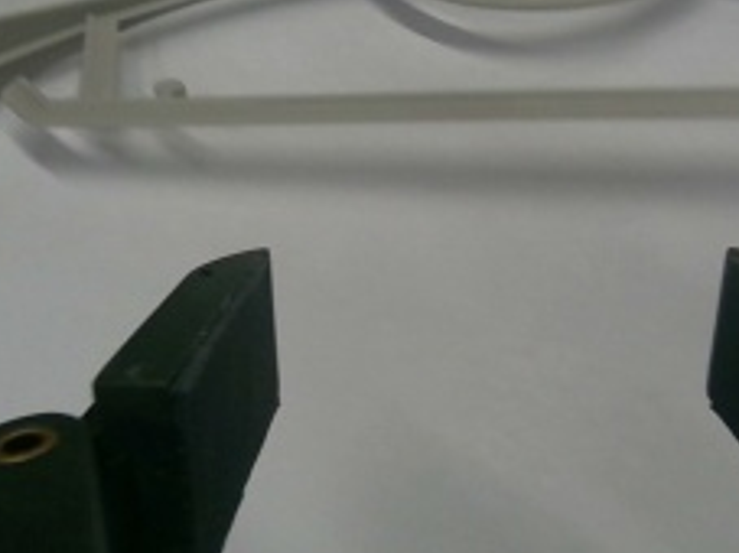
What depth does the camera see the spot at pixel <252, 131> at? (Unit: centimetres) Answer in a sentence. The spot at pixel <252, 131> has a depth from the camera of 23.9 centimetres.
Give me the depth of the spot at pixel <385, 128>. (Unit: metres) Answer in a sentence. Measured from the camera, the spot at pixel <385, 128> is 0.232 metres away.
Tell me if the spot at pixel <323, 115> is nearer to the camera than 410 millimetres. Yes.
